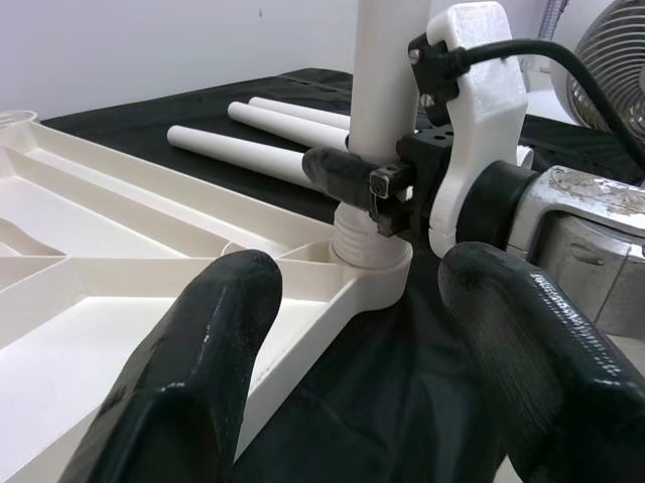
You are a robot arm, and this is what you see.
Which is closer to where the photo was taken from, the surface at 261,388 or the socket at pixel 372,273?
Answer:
The closer one is the surface at 261,388.
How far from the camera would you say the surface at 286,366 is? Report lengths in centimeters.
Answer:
Somewhere near 19 centimeters.
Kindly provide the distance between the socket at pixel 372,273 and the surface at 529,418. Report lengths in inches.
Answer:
roughly 7 inches
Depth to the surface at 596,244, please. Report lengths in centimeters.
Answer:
It's 14 centimeters away.
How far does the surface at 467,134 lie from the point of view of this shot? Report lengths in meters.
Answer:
Close to 0.16 meters.
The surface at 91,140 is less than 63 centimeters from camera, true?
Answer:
yes
